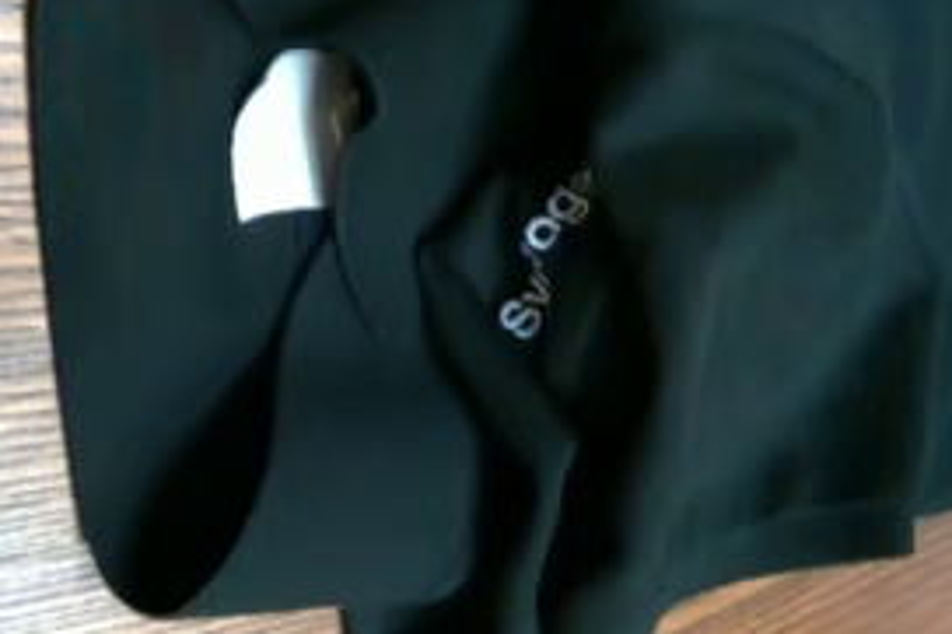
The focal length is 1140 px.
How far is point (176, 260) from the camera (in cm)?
21.9
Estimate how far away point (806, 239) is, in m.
0.245
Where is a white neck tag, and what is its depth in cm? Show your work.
Location: (295, 117)
Edges: (268, 215), (314, 53)
Apparent size = √((314 - 268)² + (215 - 53)²) = 168 px
Physical size ≈ 3.2 cm
Distance from the camera = focal length · physical size / apparent size = 1140 · 3.2 / 168 = 21.7 cm
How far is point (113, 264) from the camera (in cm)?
21.3
